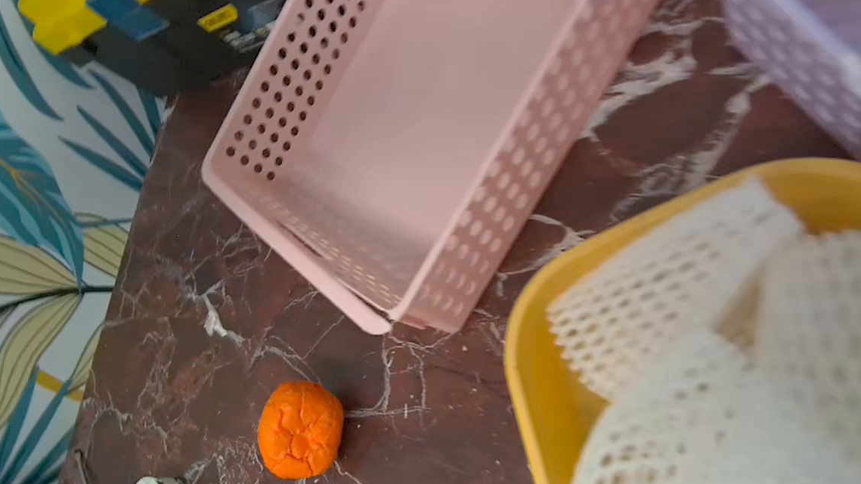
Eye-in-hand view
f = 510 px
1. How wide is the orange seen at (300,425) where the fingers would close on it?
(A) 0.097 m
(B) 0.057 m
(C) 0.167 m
(B) 0.057 m
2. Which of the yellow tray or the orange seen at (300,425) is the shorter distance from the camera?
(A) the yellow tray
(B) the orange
(A) the yellow tray
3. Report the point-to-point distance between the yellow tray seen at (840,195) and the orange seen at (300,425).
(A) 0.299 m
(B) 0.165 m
(A) 0.299 m
